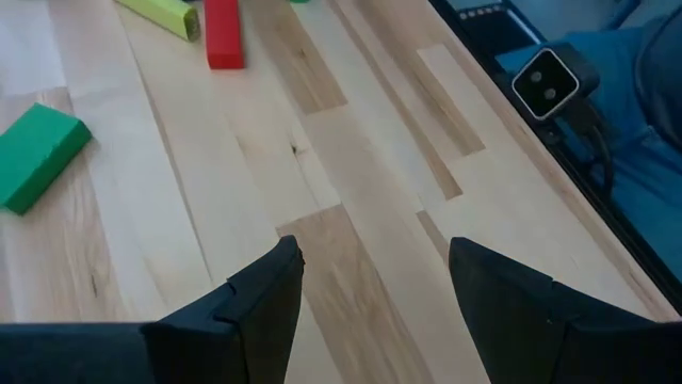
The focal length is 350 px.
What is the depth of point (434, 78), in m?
0.296
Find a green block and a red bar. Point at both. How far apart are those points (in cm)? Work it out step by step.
Green block: at (46, 138), depth ≈ 19.1 cm
Red bar: at (216, 47), depth ≈ 24.5 cm
Gap in the image plane ≈ 10.6 cm
Depth gap = 24.5 - 19.1 = 5.4 cm
Total distance = √(gap in the image plane² + depth gap²) = √(10.6² + 5.4²) = 11.9 cm
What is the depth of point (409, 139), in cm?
26.1
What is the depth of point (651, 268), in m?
0.250
